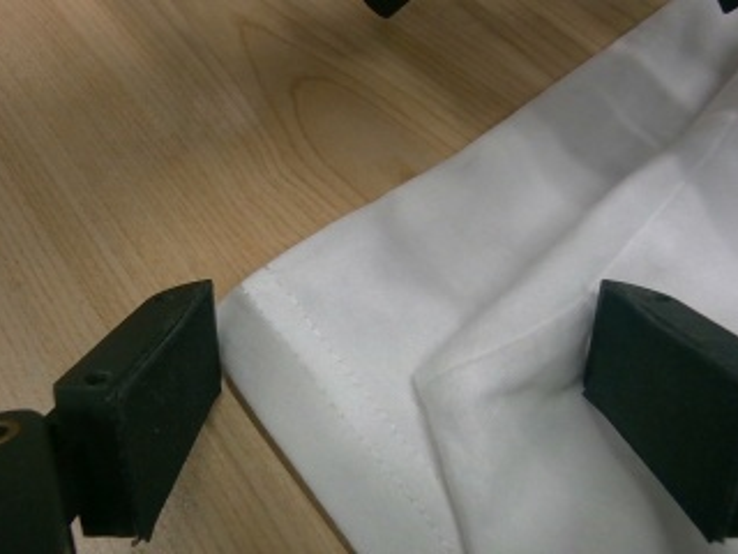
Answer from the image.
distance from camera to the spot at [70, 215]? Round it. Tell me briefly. It's 0.12m away.
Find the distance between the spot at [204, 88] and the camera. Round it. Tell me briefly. Looks like 0.14m.
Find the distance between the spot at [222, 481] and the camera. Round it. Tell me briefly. 0.10m, roughly.
